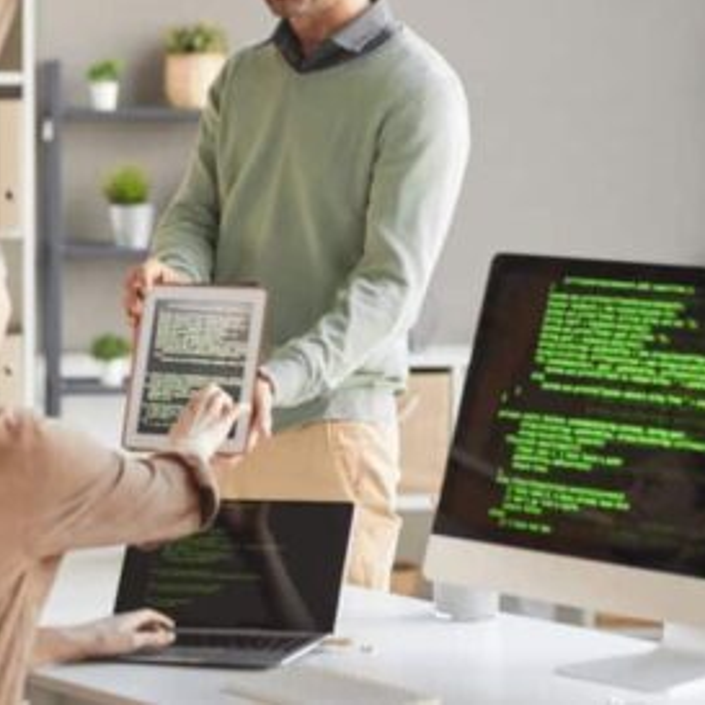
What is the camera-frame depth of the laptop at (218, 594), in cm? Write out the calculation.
Opposite edges: (117, 584), (343, 584)
Real size across the line of sight ≈ 25.5 cm
Size in the image = 343 - 117 = 226 px
Focal length ≈ 2430 px
Distance = focal length · real size / size in the image = 2430 · 25.5 / 226 = 274.2 cm
